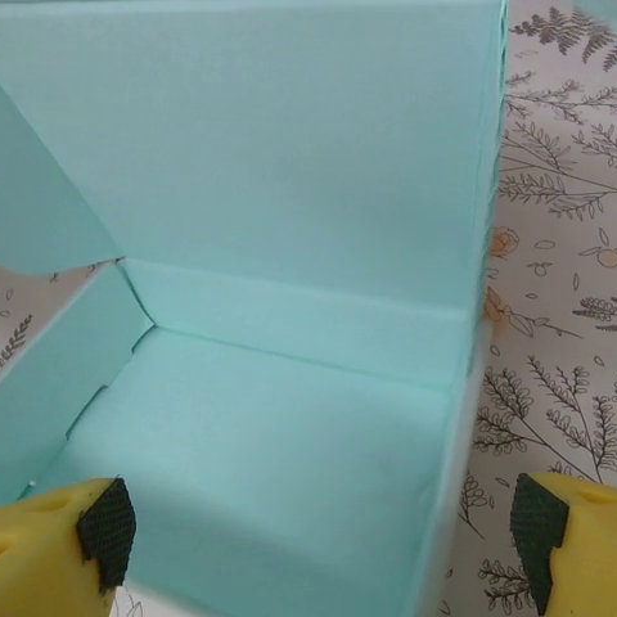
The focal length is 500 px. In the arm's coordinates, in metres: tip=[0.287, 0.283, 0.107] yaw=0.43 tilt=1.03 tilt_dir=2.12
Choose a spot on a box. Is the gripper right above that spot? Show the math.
Box: at (283, 161)
Spot straight below the gripper: (371, 555)
Gap right in the picture: about -0.008 m
Gap up in the picture: about 0.085 m
Picture right, in the arm's axes = (cos(yaw), sin(yaw)) = (cos(0.43), sin(0.43)) = (0.909, 0.417)
Picture up, in the arm's axes = (-sin(yaw), cos(yaw)) = (-0.417, 0.909)
Move = gap right * picture right + gap up * picture up = -0.008 * (0.909, 0.417) + 0.085 * (-0.417, 0.909) = (-0.043, 0.074) m
New position = tip + move = (0.287, 0.283) + (-0.043, 0.074) = (0.244, 0.357) m
Distance to move = sqrt((-0.043)^2 + 0.074^2) = 0.086 m
Lined up (within 0.02 m)? 0.086 >= 0.02, so no
